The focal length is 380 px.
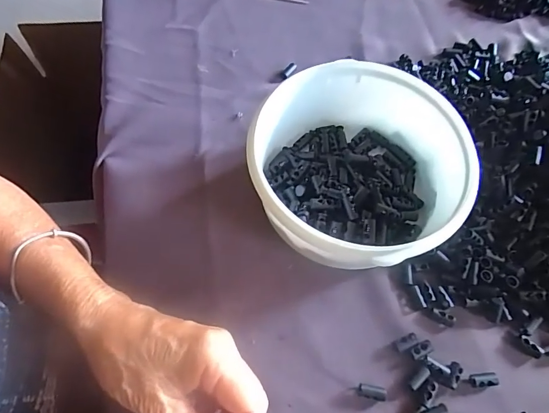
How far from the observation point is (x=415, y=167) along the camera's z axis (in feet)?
1.129

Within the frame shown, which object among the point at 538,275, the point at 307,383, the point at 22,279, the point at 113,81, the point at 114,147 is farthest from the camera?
the point at 113,81

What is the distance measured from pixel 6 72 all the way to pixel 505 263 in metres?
0.800

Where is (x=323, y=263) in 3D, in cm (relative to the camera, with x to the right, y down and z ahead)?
(3.9, 4.5, 30.2)

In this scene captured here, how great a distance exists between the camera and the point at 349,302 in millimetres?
298

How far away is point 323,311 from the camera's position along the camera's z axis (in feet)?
0.966

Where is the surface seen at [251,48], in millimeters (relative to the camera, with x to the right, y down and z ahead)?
(-25, -173, 417)

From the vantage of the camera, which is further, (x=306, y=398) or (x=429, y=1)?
(x=429, y=1)

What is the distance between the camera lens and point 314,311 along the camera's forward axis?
0.965 ft

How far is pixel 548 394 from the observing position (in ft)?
0.909

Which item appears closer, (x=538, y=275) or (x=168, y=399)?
(x=168, y=399)

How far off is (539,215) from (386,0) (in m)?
0.302

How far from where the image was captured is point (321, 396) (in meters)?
0.271

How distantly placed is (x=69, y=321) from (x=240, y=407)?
11.3 centimetres

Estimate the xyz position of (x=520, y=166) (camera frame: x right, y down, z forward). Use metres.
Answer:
(0.199, -0.032, 0.307)

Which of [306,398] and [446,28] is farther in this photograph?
[446,28]

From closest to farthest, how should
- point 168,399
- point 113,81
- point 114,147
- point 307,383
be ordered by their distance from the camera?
point 168,399
point 307,383
point 114,147
point 113,81

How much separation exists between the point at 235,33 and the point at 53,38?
486 millimetres

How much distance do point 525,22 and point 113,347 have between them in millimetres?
529

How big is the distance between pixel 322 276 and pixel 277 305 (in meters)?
0.043

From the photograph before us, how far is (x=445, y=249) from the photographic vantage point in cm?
30.5

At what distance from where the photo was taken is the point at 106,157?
34.4 centimetres

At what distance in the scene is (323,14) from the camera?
43.6 cm
